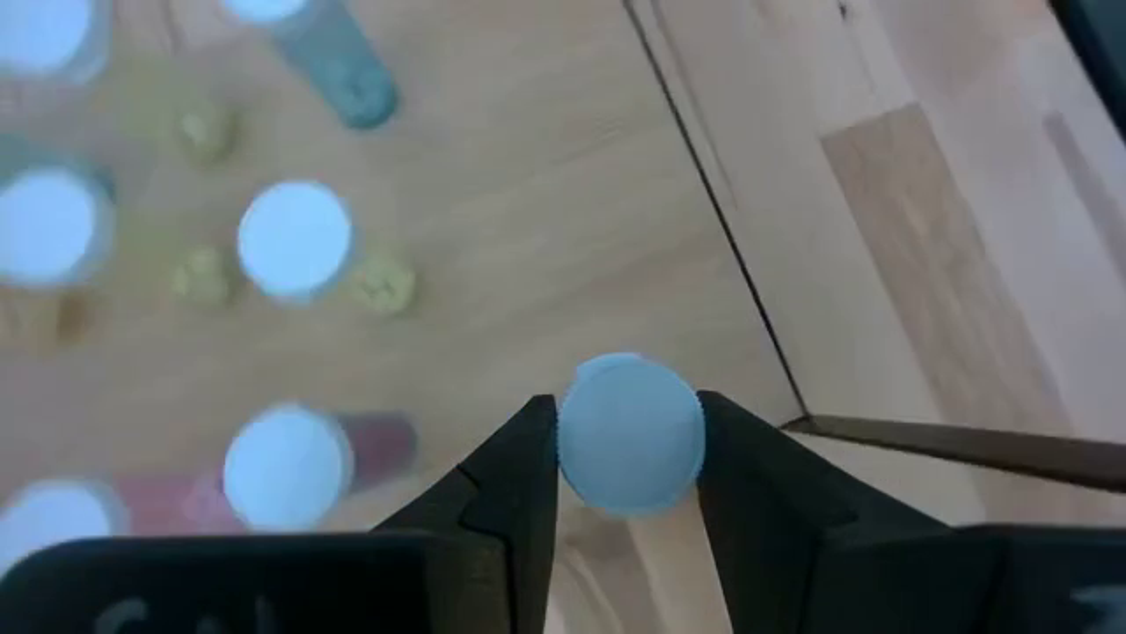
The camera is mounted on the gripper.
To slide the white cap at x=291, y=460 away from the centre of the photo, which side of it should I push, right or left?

right

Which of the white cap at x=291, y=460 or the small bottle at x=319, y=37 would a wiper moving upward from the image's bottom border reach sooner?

the white cap

